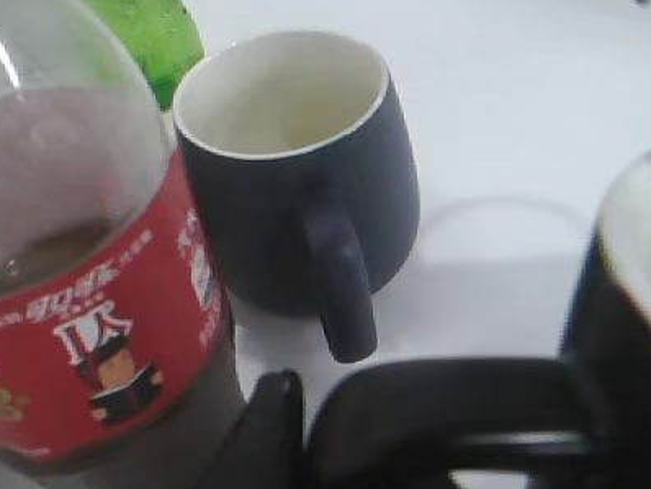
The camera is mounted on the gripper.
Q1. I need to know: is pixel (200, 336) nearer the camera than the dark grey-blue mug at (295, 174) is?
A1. yep

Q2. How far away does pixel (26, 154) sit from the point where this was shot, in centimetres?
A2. It's 12.6 centimetres away.

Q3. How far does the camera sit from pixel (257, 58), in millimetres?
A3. Looks like 325 millimetres.

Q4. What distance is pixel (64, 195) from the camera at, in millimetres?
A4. It's roughly 130 millimetres from the lens.

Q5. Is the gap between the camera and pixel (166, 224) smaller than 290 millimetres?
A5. yep

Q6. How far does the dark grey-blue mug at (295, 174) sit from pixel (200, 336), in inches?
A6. I'd say 4.3 inches.

